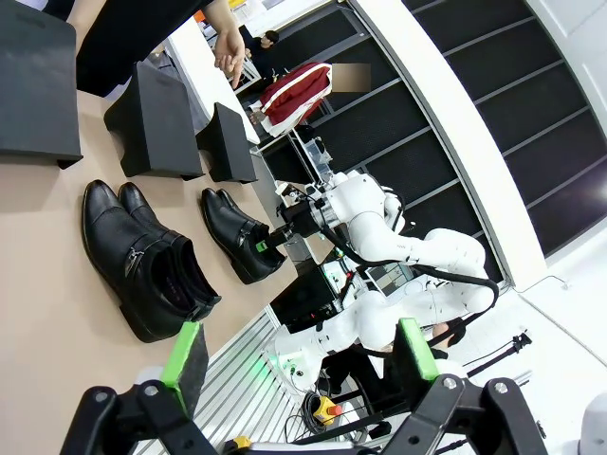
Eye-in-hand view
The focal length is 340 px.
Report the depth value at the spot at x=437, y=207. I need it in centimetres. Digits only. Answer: 453.4
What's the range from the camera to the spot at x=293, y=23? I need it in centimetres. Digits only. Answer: 453.5
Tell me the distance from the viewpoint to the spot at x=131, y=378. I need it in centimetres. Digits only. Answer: 40.1
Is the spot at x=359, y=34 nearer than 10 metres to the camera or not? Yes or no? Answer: Yes.
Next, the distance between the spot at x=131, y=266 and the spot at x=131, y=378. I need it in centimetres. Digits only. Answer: 15.5
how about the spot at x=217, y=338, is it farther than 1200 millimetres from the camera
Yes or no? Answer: No.
